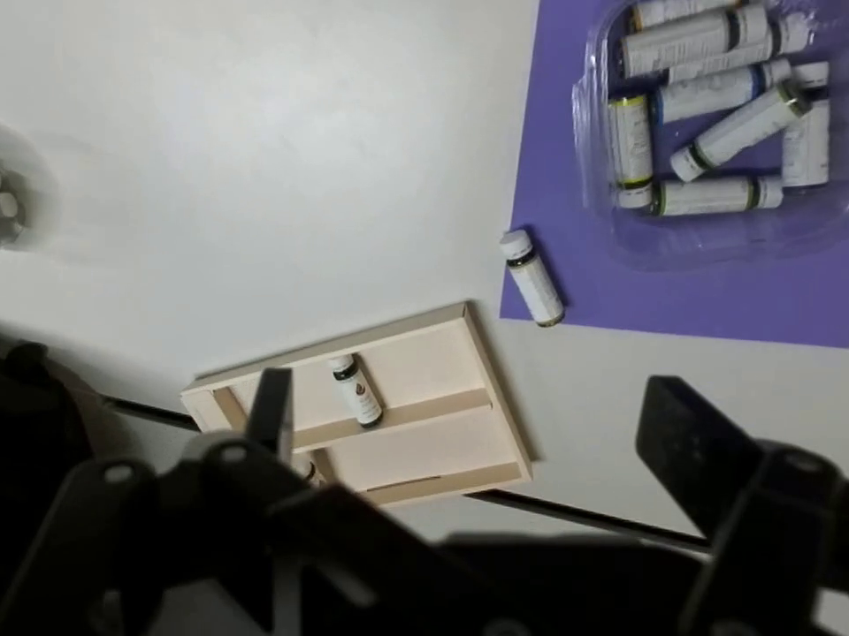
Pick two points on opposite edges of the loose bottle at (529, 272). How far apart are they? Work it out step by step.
True size: about 8.2 cm
Opposite edges: (508, 231), (555, 323)
Size in pixels = sqrt((555 - 508)^2 + (323 - 231)^2) = 103 px
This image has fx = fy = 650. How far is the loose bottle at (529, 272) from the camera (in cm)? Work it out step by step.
Depth = focal length * true size / size in pixels = 650 * 8.2 / 103 = 51.7 cm
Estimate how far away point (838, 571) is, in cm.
11.6
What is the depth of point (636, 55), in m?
0.39
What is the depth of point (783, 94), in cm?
38.1
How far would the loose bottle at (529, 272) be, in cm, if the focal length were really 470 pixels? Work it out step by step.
Depth = focal length * true size / size in pixels = 470 * 8.2 / 103 = 37.4 cm
